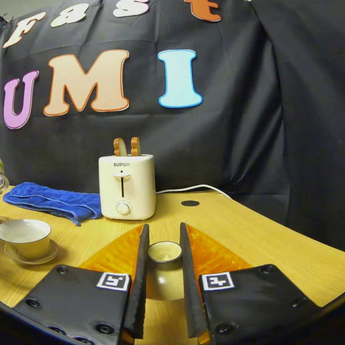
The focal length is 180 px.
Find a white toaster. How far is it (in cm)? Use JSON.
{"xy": [126, 186], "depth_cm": 40.2}
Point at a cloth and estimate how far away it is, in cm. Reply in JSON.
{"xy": [54, 202], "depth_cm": 41.3}
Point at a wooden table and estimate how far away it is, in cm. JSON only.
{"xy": [256, 247], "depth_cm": 23.7}
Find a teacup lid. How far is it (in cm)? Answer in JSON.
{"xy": [164, 272], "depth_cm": 9.5}
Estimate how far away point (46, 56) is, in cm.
65.8
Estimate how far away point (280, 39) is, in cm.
56.2
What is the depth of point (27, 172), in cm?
67.6
